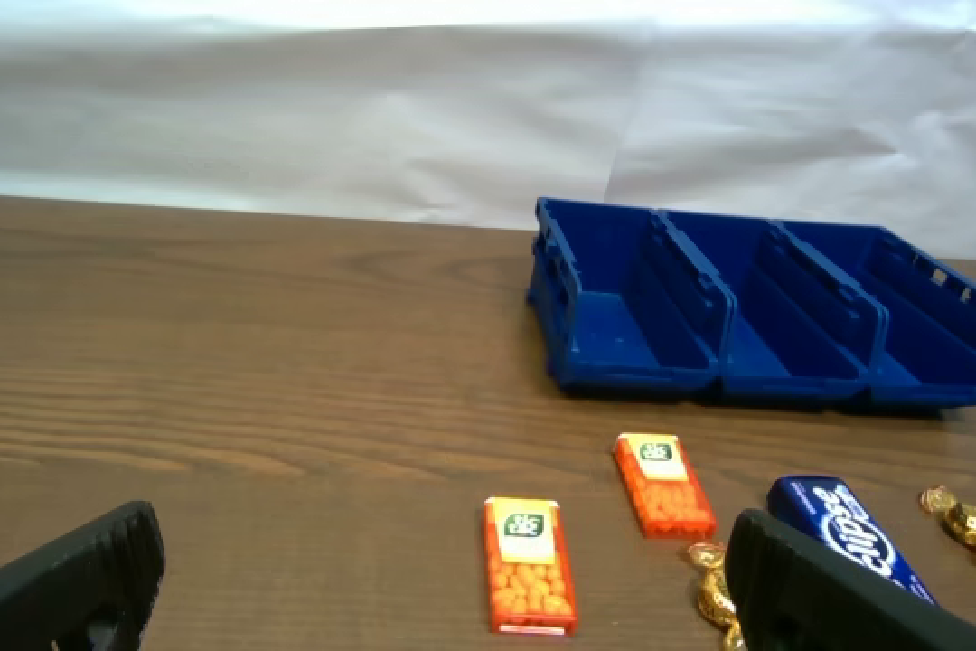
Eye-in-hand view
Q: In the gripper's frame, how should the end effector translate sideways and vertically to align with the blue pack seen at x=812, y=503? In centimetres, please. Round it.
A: Right: 19 cm, down: 14 cm.
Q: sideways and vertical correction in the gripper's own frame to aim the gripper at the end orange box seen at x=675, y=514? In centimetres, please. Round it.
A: Right: 12 cm, down: 15 cm.
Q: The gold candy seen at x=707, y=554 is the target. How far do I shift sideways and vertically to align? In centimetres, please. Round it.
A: Right: 13 cm, down: 16 cm.
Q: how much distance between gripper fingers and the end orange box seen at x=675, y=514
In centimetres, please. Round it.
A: 25 cm.
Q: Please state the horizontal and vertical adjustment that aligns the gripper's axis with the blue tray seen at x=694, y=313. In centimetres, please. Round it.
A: Right: 16 cm, down: 9 cm.
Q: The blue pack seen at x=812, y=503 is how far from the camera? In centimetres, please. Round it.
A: 30 cm.
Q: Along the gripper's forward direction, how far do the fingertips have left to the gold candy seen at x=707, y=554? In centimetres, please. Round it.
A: 15 cm.
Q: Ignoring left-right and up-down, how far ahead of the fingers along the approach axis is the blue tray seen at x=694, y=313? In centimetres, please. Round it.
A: 30 cm.
